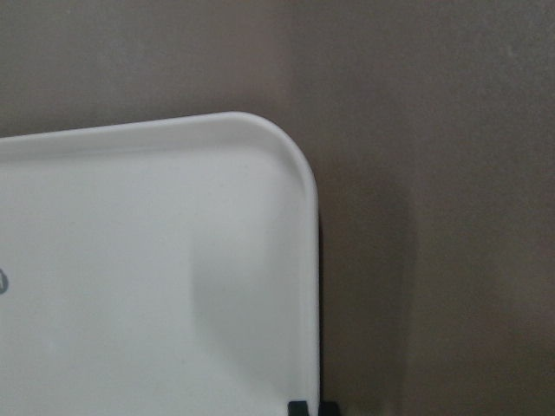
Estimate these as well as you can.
> Which is farther away in this picture, point (14,172) or point (320,85)?
point (14,172)
> I'd like the distance from the camera to point (515,184). (Unit: inches) Leave out the unit.
5.2
> Is it the case that point (301,54) is closer to the camera than point (451,365)? Answer yes or no.
No
> Point (238,218) — depth? (Unit: inches) Leave out the unit.
7.1
